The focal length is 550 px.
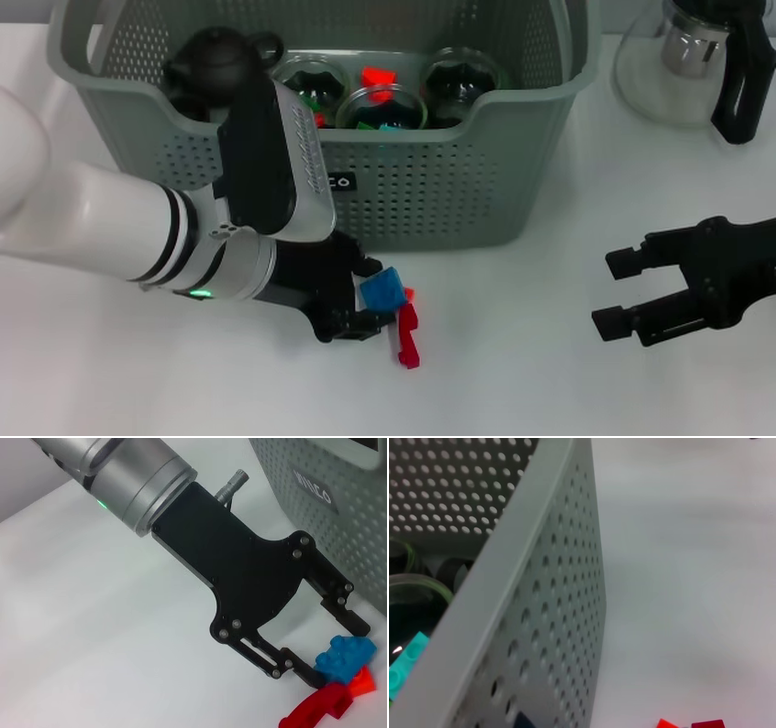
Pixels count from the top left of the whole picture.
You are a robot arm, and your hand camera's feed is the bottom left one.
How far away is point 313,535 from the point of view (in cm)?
40.4

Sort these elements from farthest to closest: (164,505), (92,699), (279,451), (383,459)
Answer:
(92,699) → (279,451) → (164,505) → (383,459)

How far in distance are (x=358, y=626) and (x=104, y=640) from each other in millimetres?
229

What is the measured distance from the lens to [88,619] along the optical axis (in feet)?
1.712

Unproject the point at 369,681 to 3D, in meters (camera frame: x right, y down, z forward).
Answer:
(0.106, 0.060, 0.335)

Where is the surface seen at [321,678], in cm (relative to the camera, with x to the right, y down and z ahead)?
(8.0, 6.0, 34.8)

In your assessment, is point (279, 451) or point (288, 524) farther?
point (288, 524)

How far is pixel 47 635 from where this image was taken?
0.533m

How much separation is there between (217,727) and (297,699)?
0.057 m

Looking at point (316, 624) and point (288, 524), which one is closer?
point (316, 624)

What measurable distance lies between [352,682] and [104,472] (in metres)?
0.193

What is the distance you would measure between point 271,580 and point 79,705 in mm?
211

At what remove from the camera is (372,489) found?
0.255m

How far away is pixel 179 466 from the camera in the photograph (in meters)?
0.304

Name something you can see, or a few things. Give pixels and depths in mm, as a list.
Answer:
- red bricks [320,711]: 332 mm
- blue block [342,654]: 346 mm

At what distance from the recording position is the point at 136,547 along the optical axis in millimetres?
570

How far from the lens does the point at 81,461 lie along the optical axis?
0.904ft

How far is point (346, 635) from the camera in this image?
14.71 inches
